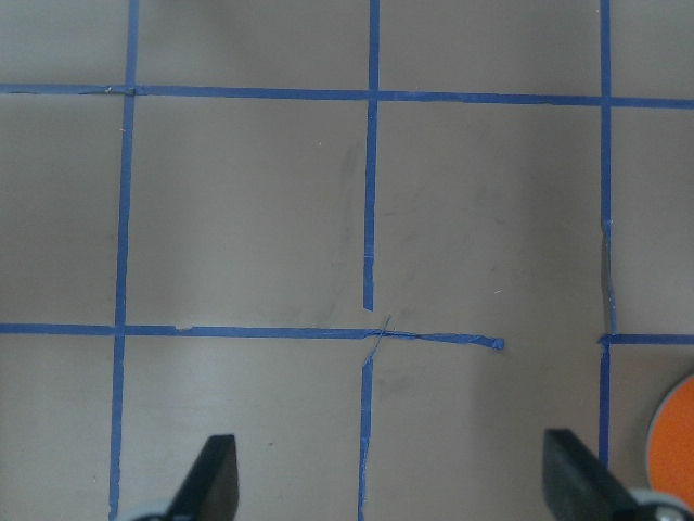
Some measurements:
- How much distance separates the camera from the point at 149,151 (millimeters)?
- Looks like 496 millimeters.
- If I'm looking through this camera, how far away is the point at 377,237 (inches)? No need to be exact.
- Roughly 20 inches.
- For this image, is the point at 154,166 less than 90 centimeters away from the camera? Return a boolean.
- true
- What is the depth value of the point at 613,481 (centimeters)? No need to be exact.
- Depth: 12 centimeters.
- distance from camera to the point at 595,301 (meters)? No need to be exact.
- The camera is 0.50 meters from the point at 595,301.
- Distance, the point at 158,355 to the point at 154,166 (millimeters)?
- About 185 millimeters, straight-line.
